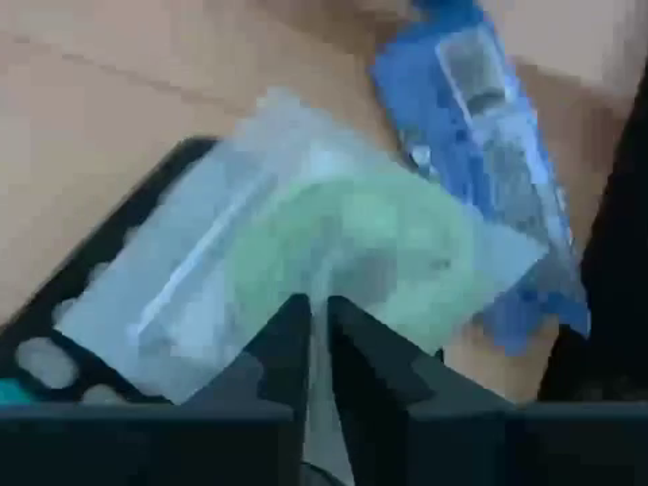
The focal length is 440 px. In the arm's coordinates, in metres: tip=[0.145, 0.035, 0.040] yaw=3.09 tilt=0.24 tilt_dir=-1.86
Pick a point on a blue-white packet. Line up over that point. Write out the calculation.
Blue-white packet: pixel (452, 95)
Going straight down, the gripper lands at: (308, 275)
Error right in the image ≈ 0.050 m
Error up in the image ≈ 0.066 m
Image right, in the arm's axes = (cos(yaw), sin(yaw)) = (cos(3.09), sin(3.09)) = (-0.999, 0.052)
Image up, in the arm's axes = (-sin(yaw), cos(yaw)) = (-0.052, -0.999)
Move = error right · image right + error up · image up = 0.050 · (-0.999, 0.052) + 0.066 · (-0.052, -0.999) = (-0.053, -0.063) m
Goal = tip + move = (0.145, 0.035) + (-0.053, -0.063) = (0.092, -0.028) m
Length of the move = √((-0.053)² + (-0.063)²) = 0.082 m
Already lined up (within 0.02 m)? 0.082 ≥ 0.02, so no
